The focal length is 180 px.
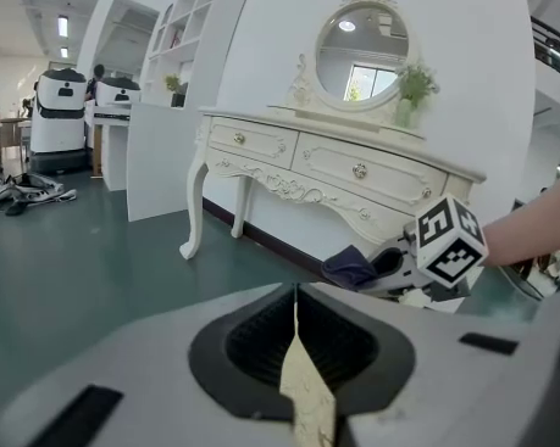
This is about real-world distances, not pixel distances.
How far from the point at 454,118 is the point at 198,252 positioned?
57.04 inches

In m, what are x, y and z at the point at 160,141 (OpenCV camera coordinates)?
(-0.775, -0.492, 0.986)

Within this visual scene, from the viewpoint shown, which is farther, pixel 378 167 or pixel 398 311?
pixel 378 167

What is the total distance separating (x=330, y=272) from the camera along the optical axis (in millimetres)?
290

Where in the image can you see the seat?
(311, 415)

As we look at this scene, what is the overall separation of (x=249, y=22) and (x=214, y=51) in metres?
0.341

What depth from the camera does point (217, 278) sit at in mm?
907

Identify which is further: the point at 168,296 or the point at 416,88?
the point at 168,296

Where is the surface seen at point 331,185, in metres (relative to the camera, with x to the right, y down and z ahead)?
(0.136, -0.098, 0.464)

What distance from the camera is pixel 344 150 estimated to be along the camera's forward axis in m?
0.420

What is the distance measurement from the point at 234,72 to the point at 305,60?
22.63 inches

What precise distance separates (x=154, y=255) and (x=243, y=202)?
1.946 feet

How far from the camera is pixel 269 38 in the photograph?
2.594 feet

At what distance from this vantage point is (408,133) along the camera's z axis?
521 mm

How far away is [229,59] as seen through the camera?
98.5cm

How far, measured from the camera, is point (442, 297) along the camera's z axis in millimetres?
191

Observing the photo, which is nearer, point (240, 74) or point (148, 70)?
point (240, 74)

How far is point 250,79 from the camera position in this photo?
94.3 cm
